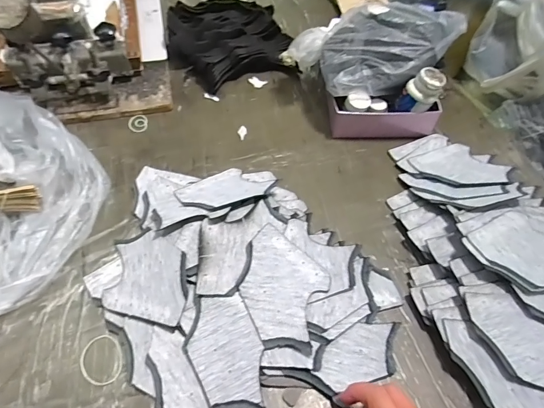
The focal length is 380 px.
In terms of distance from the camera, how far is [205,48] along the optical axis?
727 mm

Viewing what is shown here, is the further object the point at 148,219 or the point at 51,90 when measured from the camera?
the point at 51,90

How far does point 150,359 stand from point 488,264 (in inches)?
15.74

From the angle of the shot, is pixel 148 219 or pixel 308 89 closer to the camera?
pixel 148 219

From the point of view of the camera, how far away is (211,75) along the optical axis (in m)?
0.68

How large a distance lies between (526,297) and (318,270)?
0.23 m

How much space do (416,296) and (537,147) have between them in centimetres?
33.9

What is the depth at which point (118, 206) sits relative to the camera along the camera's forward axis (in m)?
0.55

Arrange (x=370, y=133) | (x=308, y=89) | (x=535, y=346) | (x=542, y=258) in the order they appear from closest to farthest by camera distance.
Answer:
(x=535, y=346), (x=542, y=258), (x=370, y=133), (x=308, y=89)

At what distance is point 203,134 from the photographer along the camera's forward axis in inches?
25.04

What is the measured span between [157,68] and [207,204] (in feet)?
1.20

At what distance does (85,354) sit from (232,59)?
540mm

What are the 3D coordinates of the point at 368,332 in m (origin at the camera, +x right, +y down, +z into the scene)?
(0.109, 0.146, 0.448)

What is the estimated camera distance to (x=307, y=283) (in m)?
0.46

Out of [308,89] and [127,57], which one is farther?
[308,89]

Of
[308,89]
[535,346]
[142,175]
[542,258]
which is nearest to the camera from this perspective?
[535,346]

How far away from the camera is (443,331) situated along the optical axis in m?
0.44

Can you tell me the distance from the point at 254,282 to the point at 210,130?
30.0cm

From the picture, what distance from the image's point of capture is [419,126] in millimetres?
630

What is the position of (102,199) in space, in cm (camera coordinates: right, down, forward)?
(-24.4, -0.7, 53.2)

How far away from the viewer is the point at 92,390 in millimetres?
408

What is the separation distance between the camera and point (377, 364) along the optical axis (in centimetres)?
42.9

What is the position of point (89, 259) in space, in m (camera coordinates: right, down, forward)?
(-0.240, 0.072, 0.493)
